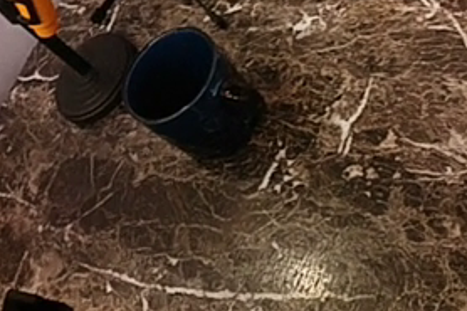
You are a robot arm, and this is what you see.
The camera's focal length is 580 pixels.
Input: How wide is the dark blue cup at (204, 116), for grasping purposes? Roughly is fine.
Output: ~8 cm
